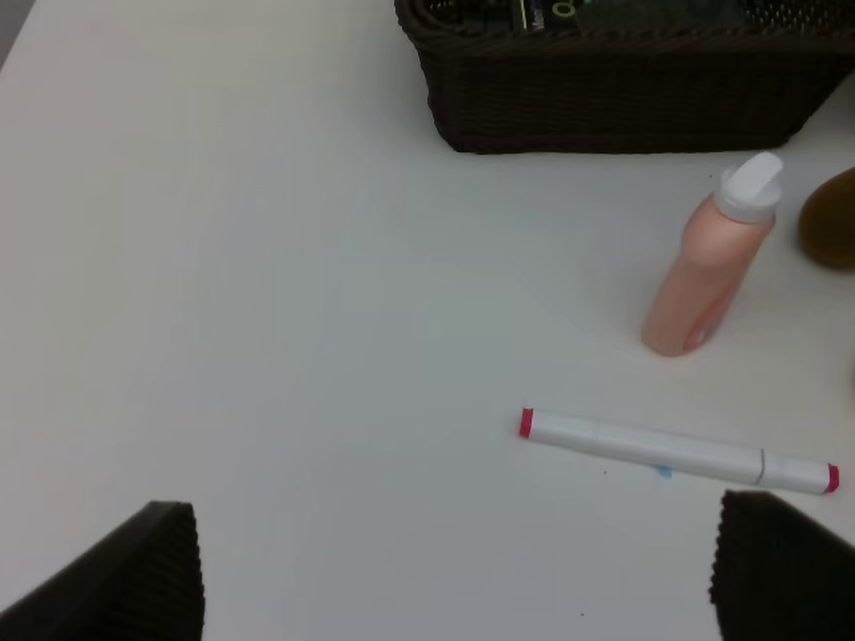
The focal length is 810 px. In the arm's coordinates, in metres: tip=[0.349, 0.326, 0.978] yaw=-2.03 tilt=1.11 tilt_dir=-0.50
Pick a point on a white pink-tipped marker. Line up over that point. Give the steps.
White pink-tipped marker: pixel (675, 453)
Where the gripper would land: below the image
Gap right in the image ≈ 0.141 m
Gap up in the image ≈ 0.160 m
Image right, in the arm's axes = (cos(yaw), sin(yaw)) = (cos(-2.03), sin(-2.03)) = (-0.443, -0.896)
Image up, in the arm's axes = (-sin(yaw), cos(yaw)) = (0.896, -0.443)
Move = gap right × image right + gap up × image up = 0.141 × (-0.443, -0.896) + 0.160 × (0.896, -0.443) = (0.081, -0.197) m
New position = tip + move = (0.349, 0.326) + (0.081, -0.197) = (0.430, 0.129) m
Distance to move = √(0.081² + (-0.197)²) = 0.213 m
Lined up to begin with (within 0.02 m)? 0.213 ≥ 0.02, so no
